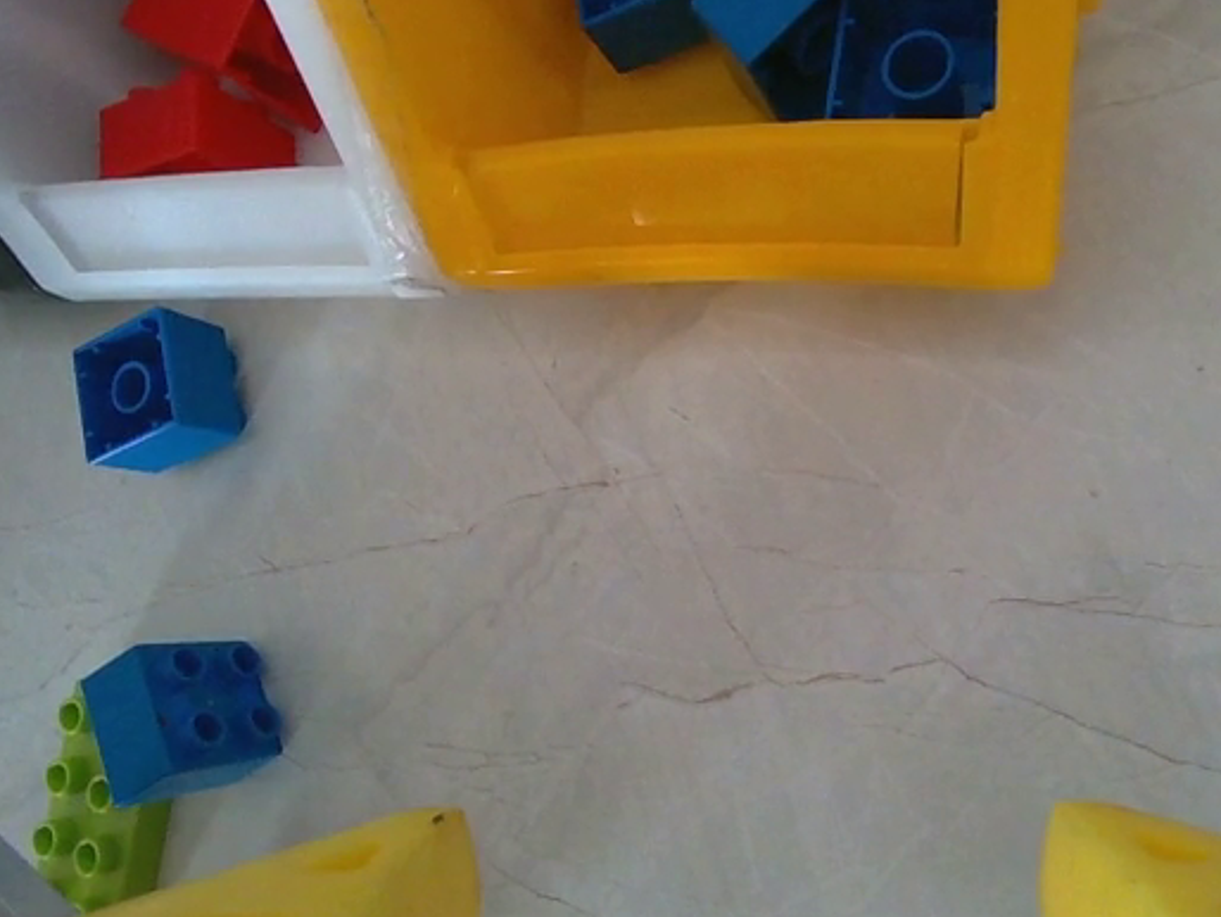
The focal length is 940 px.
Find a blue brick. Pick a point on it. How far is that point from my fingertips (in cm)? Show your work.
Where the fingertips would meet: pixel (754, 854), depth ≈ 9.3 cm
Blue brick: pixel (157, 390), depth ≈ 23.1 cm
Ahead = object depth − fingertip depth = 23.1 − 9.3 = 13.8 cm
Right of the fingertips ≈ -14.7 cm
Down from the fingertips ≈ -6.3 cm
Straight-line distance = √(ahead² + right² + down²) = √(13.8² + (-14.7)² + (-6.3)²) = 21.1 cm
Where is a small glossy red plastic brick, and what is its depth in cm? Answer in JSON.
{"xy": [176, 129], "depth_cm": 22.0}
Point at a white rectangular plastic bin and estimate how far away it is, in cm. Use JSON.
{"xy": [326, 226], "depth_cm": 19.3}
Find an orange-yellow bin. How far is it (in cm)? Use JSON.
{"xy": [552, 167], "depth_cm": 16.9}
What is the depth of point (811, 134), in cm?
15.3
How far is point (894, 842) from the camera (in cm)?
18.0
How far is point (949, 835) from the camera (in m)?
0.177
